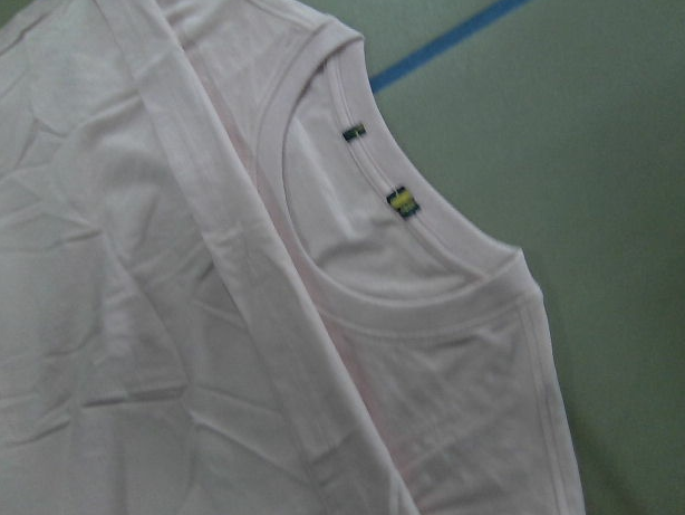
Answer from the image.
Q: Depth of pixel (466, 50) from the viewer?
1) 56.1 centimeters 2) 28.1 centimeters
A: 2
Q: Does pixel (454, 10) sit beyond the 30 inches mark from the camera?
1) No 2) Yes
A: 1
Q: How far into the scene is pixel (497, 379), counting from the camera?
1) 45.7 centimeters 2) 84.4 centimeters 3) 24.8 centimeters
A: 3
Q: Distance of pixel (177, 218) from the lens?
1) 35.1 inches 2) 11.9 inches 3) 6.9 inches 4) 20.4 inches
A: 2
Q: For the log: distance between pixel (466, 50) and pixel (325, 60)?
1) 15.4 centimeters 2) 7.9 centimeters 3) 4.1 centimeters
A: 2
